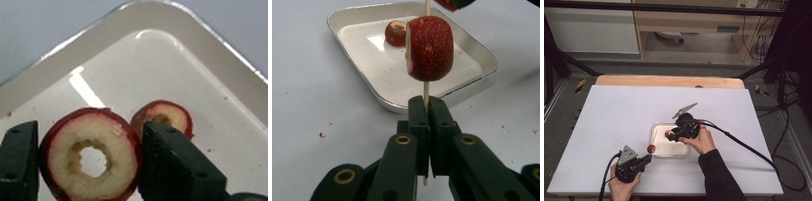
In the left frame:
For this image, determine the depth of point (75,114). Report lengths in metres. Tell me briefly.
Close to 0.082 m.

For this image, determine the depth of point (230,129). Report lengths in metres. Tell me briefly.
Close to 0.184 m.

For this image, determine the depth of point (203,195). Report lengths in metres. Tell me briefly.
Close to 0.072 m.

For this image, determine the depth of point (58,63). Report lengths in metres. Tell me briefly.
Close to 0.192 m.

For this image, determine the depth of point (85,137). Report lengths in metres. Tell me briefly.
Close to 0.080 m.

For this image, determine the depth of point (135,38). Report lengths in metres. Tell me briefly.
Close to 0.208 m.

